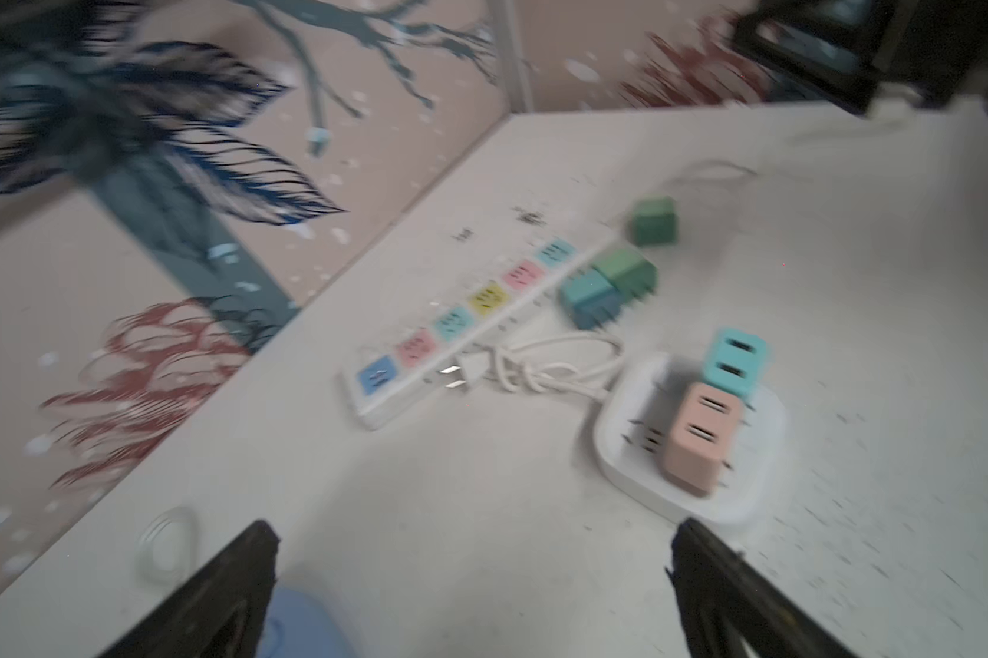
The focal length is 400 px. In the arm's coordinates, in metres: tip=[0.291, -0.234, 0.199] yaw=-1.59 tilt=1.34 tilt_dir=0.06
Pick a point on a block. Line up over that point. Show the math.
Block: at (701, 438)
Going straight down, the gripper lands: below the picture
Offset right in the picture ≈ 0.090 m
Offset up in the picture ≈ 0.075 m
Picture right, in the arm's axes = (cos(yaw), sin(yaw)) = (cos(-1.59), sin(-1.59)) = (-0.019, -1.000)
Picture up, in the arm's axes = (-sin(yaw), cos(yaw)) = (1.000, -0.019)
Move = offset right · picture right + offset up · picture up = 0.090 · (-0.019, -1.000) + 0.075 · (1.000, -0.019) = (0.073, -0.091) m
Target = tip + move = (0.291, -0.234) + (0.073, -0.091) = (0.364, -0.325) m
Length of the move = √(0.073² + (-0.091)²) = 0.117 m
Lined up before moving (within 0.02 m)? 0.117 ≥ 0.02, so no
